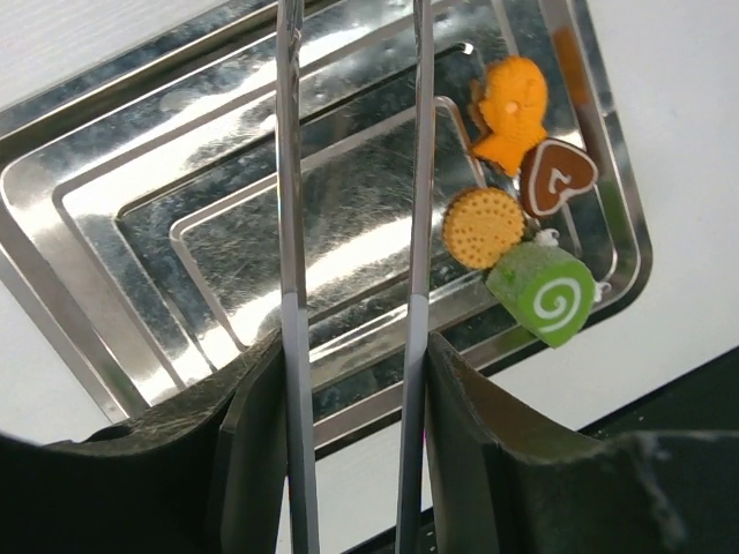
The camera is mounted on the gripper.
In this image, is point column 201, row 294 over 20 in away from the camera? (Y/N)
N
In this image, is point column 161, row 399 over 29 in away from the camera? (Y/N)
N
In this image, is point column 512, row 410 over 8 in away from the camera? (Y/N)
N
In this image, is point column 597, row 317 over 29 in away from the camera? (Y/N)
N
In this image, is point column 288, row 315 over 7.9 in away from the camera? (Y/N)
N
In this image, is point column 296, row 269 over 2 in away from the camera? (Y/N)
Y
